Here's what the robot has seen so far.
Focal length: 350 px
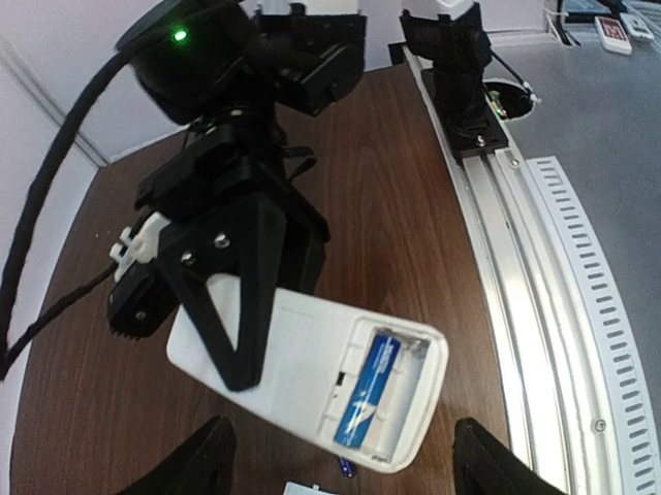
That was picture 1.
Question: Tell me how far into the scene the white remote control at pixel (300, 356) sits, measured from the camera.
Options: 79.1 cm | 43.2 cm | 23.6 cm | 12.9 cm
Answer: 12.9 cm

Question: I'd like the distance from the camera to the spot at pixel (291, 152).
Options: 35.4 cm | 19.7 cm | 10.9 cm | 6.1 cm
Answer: 19.7 cm

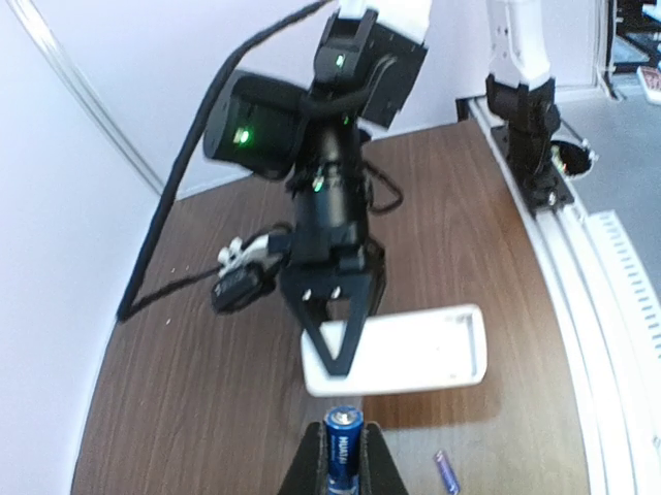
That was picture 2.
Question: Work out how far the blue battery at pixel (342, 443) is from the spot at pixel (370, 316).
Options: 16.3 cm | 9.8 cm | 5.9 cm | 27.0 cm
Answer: 16.3 cm

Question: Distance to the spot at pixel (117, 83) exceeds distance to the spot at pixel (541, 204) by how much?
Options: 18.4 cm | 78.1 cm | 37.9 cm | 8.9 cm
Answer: 18.4 cm

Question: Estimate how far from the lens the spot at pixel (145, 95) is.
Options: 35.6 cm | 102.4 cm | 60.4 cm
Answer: 60.4 cm

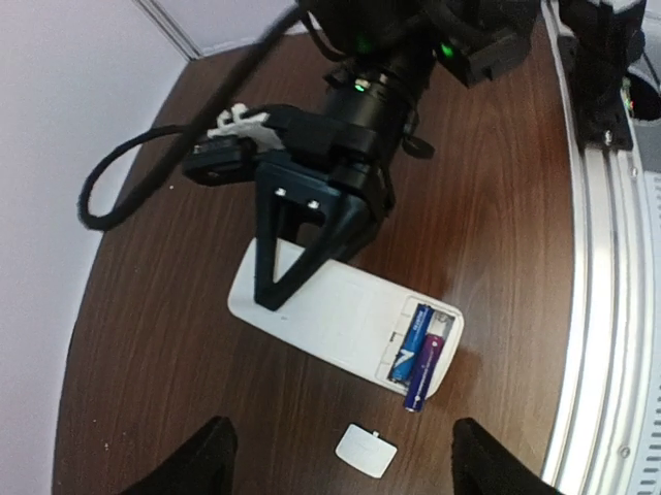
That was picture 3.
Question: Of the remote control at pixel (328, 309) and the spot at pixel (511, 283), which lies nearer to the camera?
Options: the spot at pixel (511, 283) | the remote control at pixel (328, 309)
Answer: the remote control at pixel (328, 309)

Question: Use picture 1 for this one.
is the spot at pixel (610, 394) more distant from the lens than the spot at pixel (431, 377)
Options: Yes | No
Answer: Yes

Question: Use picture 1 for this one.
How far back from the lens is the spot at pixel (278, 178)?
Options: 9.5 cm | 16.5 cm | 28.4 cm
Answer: 16.5 cm

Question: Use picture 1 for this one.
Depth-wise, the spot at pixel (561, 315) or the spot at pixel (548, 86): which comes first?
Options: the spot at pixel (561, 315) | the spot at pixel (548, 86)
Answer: the spot at pixel (561, 315)

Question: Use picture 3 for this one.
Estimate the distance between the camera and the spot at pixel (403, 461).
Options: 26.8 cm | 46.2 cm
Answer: 26.8 cm

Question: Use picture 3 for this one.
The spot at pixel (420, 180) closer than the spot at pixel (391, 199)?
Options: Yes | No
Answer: No

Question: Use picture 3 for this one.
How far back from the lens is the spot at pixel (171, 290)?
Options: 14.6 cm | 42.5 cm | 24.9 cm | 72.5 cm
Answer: 42.5 cm

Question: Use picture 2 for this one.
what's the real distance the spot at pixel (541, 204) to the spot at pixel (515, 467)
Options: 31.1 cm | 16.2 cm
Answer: 31.1 cm

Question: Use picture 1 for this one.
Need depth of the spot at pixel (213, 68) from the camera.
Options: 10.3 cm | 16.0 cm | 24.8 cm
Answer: 16.0 cm

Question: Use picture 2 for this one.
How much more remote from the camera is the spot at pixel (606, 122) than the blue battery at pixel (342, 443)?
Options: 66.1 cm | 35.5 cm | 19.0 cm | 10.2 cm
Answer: 35.5 cm

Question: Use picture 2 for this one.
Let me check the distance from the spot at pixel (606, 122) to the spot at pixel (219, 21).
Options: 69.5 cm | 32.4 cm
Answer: 69.5 cm

